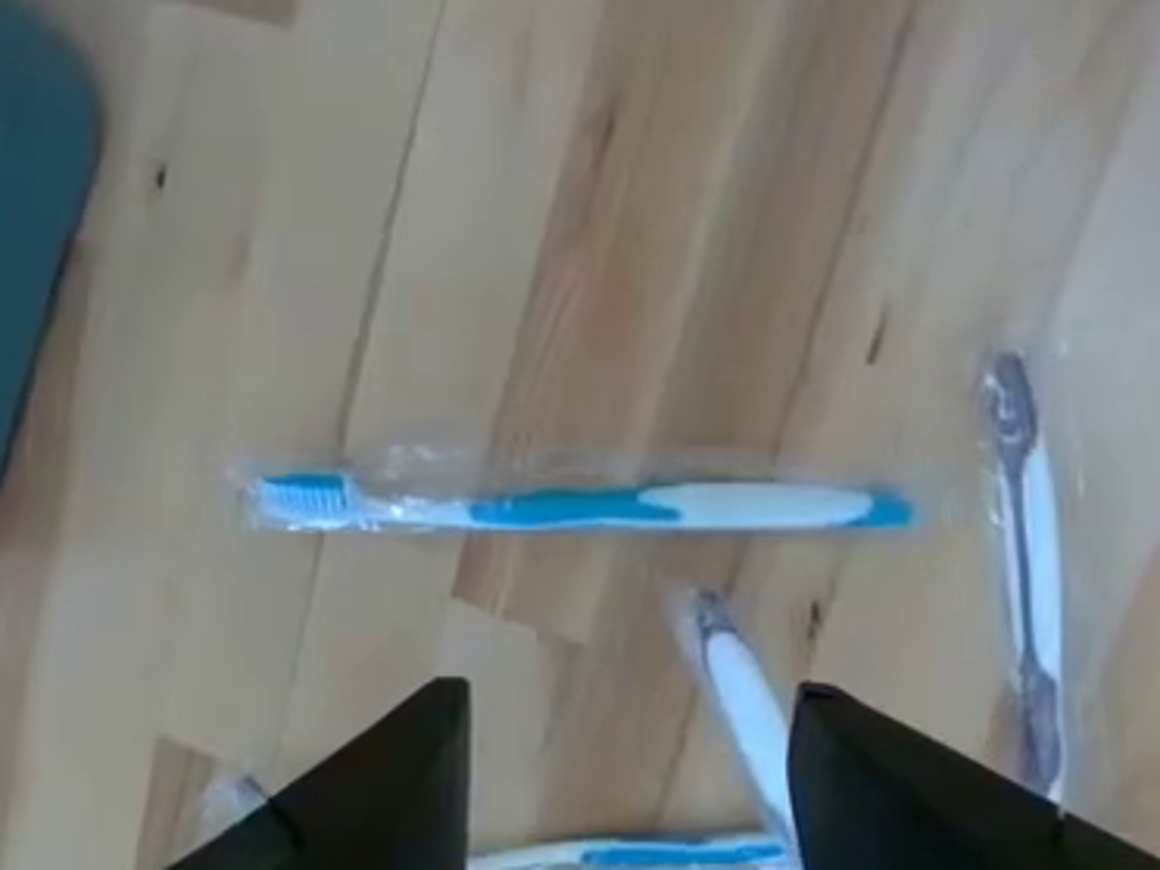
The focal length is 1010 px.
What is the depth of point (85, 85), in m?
0.299
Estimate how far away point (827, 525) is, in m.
0.270
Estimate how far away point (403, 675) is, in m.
0.314
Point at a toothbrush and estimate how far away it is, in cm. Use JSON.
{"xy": [310, 500], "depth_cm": 30.1}
